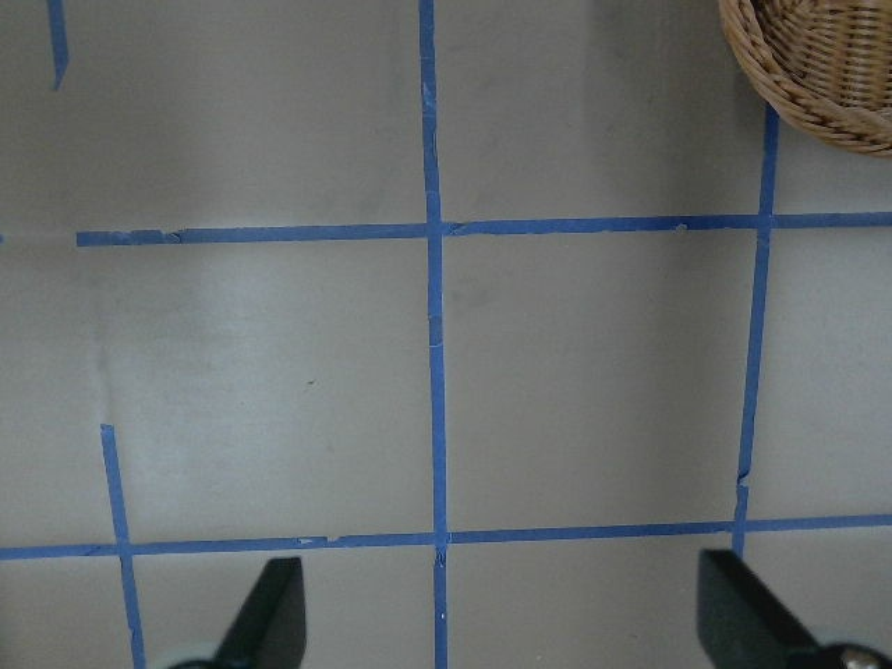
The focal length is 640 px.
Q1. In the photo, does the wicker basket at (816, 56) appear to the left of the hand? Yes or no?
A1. no

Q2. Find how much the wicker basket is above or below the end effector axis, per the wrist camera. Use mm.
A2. up by 218 mm

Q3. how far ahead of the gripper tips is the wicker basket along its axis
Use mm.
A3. 286 mm

